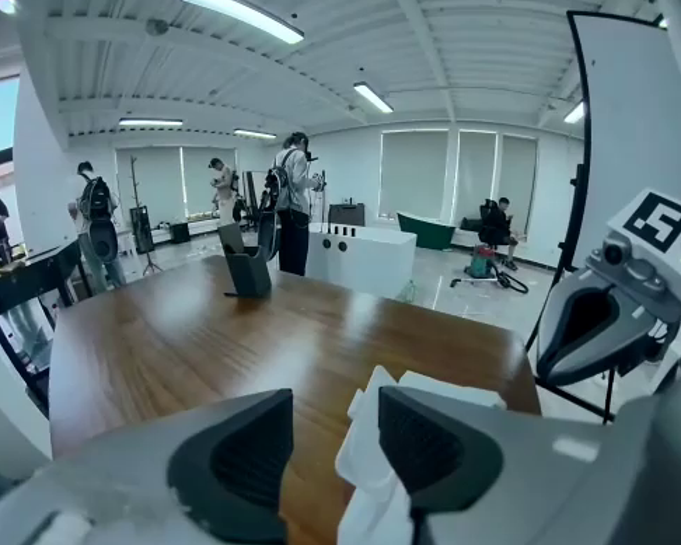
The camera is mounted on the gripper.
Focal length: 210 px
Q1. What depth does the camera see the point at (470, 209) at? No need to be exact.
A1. It's about 3.8 meters away.

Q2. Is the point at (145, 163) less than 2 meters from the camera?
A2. nope

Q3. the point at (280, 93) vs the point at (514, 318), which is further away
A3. The point at (280, 93) is farther.

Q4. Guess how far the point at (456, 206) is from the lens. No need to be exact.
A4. The depth is 4.0 meters.

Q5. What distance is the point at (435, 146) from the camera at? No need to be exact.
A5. About 3.8 meters.

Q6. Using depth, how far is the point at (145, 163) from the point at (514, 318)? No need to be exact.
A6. Around 7.0 meters.

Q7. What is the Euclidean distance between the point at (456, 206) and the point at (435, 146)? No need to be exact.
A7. They're about 1.3 meters apart.

